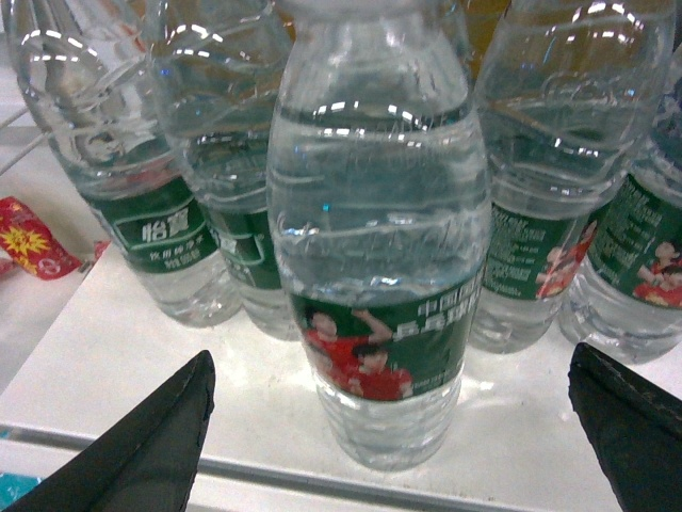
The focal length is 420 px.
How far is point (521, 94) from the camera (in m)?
0.14
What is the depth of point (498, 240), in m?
0.18
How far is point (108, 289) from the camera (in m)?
0.31
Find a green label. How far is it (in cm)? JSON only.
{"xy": [385, 352], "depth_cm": 11.5}
